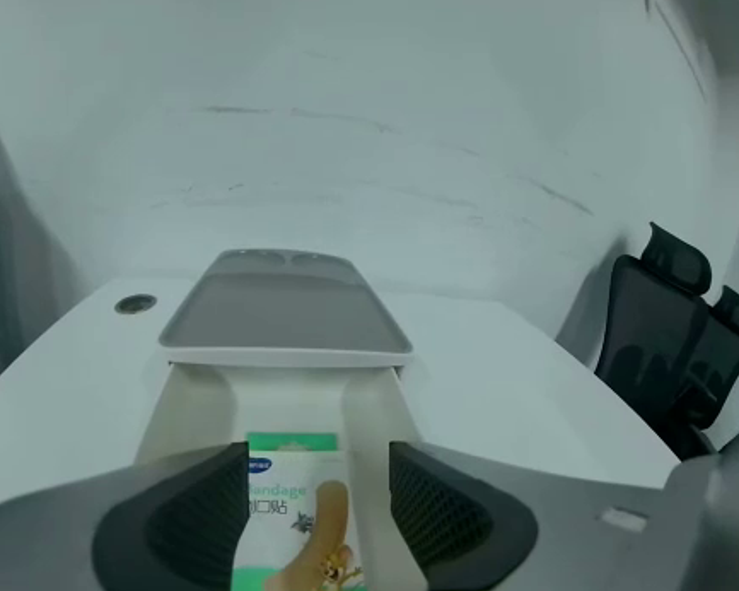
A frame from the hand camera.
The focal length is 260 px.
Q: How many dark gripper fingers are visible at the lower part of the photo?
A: There are two dark gripper fingers.
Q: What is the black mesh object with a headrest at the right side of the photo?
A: It is an office chair.
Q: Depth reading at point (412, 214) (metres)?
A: 0.514 metres
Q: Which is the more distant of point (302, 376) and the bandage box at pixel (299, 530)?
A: point (302, 376)
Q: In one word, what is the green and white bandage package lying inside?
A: Drawer
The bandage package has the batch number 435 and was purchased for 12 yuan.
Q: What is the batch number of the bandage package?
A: Batch number 435
